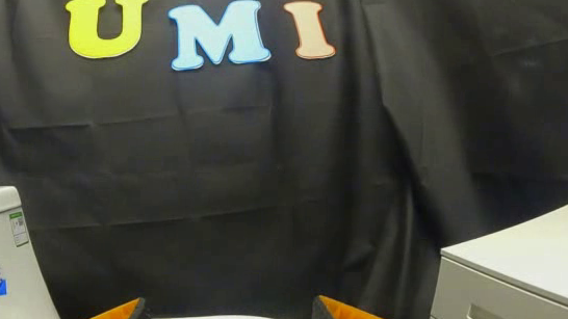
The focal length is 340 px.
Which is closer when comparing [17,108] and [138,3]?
[17,108]

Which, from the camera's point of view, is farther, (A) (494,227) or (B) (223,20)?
(B) (223,20)

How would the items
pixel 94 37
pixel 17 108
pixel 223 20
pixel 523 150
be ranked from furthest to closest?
pixel 223 20 > pixel 94 37 > pixel 17 108 > pixel 523 150

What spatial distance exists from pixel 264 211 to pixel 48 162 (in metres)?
0.793

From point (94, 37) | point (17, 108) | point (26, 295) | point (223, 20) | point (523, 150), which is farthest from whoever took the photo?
point (223, 20)

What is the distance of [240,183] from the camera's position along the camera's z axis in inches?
46.90

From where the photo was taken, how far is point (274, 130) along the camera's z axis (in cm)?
126.9

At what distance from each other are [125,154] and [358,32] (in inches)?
43.87

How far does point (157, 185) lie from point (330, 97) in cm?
76.7

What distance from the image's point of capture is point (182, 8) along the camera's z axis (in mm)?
1232

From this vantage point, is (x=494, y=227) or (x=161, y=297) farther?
(x=161, y=297)

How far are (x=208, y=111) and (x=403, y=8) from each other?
90.4 centimetres

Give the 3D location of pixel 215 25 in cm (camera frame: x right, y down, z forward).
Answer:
(-26.1, -62.5, 126.4)

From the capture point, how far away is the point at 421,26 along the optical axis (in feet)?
3.625

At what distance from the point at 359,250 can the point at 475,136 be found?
2.278 feet

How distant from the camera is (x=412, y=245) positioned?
1.121 m

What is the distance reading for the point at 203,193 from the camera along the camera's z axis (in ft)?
3.742

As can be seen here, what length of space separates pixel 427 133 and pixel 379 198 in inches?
14.43

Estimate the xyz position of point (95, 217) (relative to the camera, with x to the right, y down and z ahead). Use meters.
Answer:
(-0.623, 0.225, 0.997)

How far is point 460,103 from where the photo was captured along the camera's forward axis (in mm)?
981

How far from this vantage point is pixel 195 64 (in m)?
1.210

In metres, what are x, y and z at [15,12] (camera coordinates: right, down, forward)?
(-1.049, -0.695, 0.926)

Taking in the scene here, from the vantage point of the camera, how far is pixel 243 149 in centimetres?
121.2
